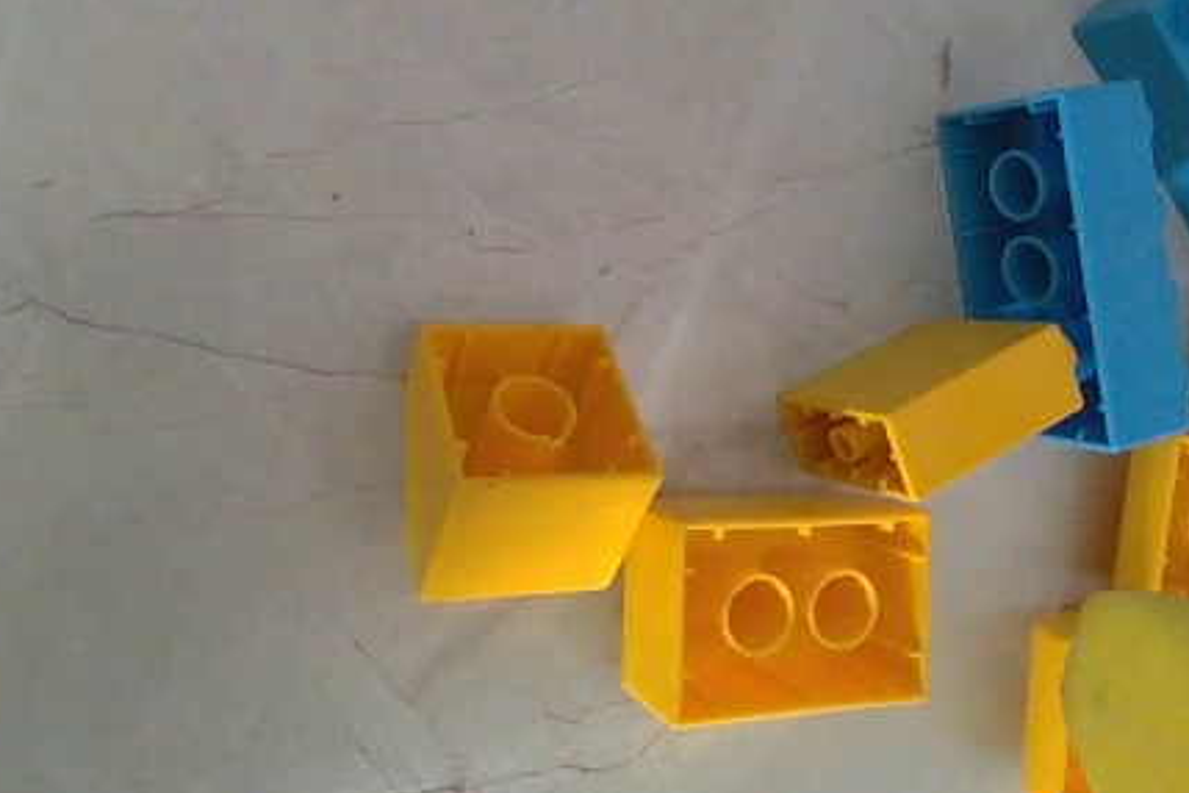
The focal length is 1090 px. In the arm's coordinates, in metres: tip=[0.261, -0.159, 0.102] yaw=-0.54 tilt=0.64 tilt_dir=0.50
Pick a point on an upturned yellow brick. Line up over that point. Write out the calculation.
Upturned yellow brick: at (782, 611)
Spot straight below the gripper: (331, 506)
Error right in the picture: about 0.069 m
Error up in the picture: about -0.018 m
Picture right, in the arm's axes = (cos(yaw), sin(yaw)) = (cos(-0.54), sin(-0.54)) = (0.858, -0.514)
Picture up, in the arm's axes = (-sin(yaw), cos(yaw)) = (0.514, 0.858)
Move = error right * picture right + error up * picture up = 0.069 * (0.858, -0.514) + (-0.018) * (0.514, 0.858) = (0.050, -0.051) m
Goal = tip + move = (0.261, -0.159) + (0.050, -0.051) = (0.311, -0.210) m
Distance to move = sqrt(0.050^2 + (-0.051)^2) = 0.071 m
Lined up already (within 0.02 m)? 0.071 >= 0.02, so no
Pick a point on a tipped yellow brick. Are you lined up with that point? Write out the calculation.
Tipped yellow brick: at (527, 458)
Spot straight below the gripper: (331, 506)
Error right in the picture: about 0.025 m
Error up in the picture: about 0.009 m
Picture right, in the arm's axes = (cos(yaw), sin(yaw)) = (cos(-0.54), sin(-0.54)) = (0.858, -0.514)
Picture up, in the arm's axes = (-sin(yaw), cos(yaw)) = (0.514, 0.858)
Move = error right * picture right + error up * picture up = 0.025 * (0.858, -0.514) + 0.009 * (0.514, 0.858) = (0.026, -0.005) m
Goal = tip + move = (0.261, -0.159) + (0.026, -0.005) = (0.287, -0.164) m
Distance to move = sqrt(0.026^2 + (-0.005)^2) = 0.026 m
Lined up (within 0.02 m)? 0.026 >= 0.02, so no
